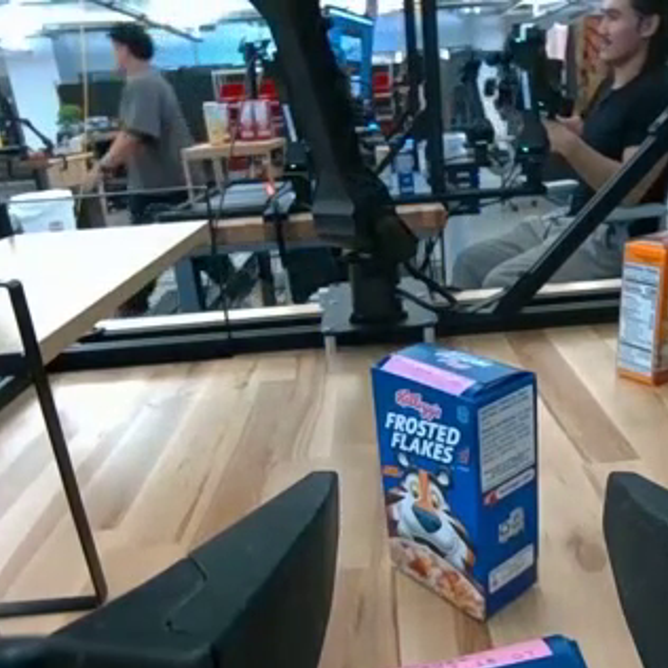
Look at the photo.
1. Give your best guess for how wide the blue box is. In m, please.
It measures about 0.082m.
2. What's the overall length of the blue box, in m?
0.129m.
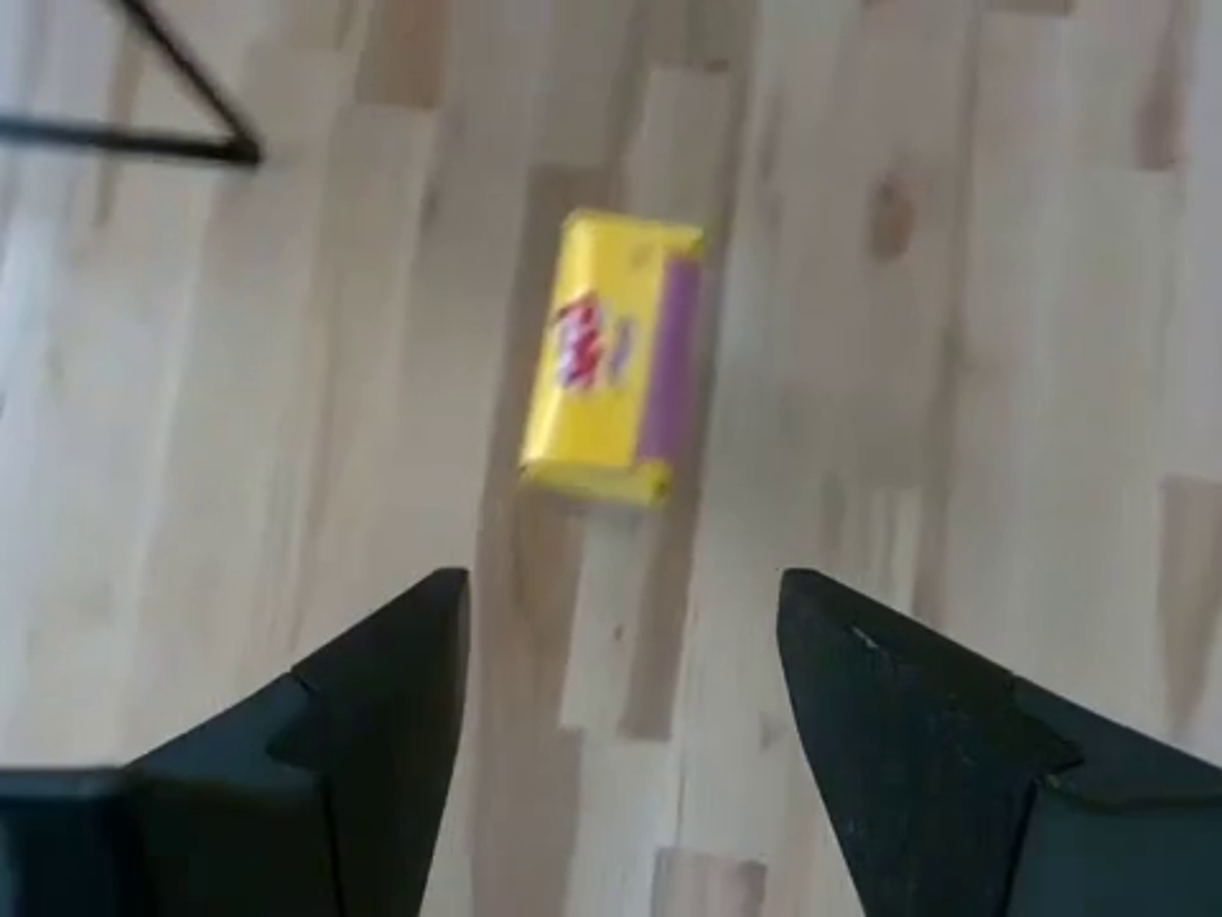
3. Give your best guess for how wide the yellow box is. In m, please.
It measures about 0.036m.
4. What's the overall length of the yellow box, in m?
0.074m.
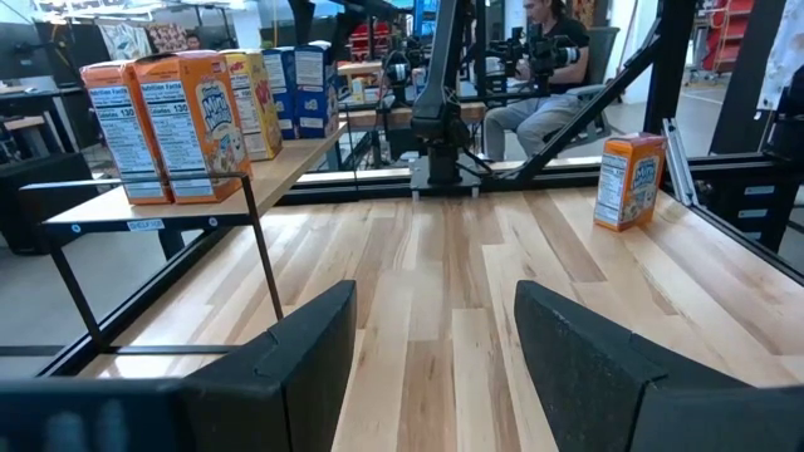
5. Give your best guess for how wide the orange box is. In m, please.
It measures about 0.083m.
6. What's the overall length of the orange box, in m?
0.130m.
